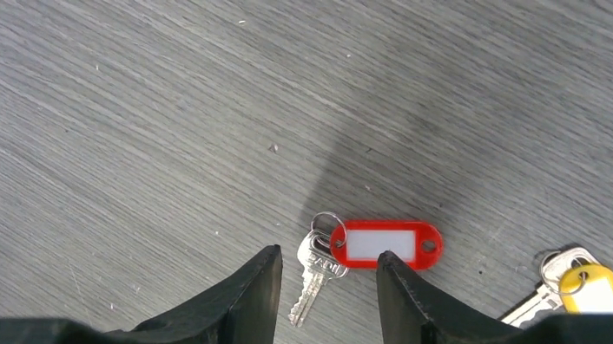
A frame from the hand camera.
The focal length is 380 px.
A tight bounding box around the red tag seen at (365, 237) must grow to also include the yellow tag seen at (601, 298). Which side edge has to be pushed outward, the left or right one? right
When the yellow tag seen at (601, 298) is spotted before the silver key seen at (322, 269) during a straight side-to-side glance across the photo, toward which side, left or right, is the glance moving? left
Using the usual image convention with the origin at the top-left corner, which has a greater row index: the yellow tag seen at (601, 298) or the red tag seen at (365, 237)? the yellow tag
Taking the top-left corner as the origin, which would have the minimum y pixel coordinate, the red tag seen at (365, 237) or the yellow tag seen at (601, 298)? the red tag
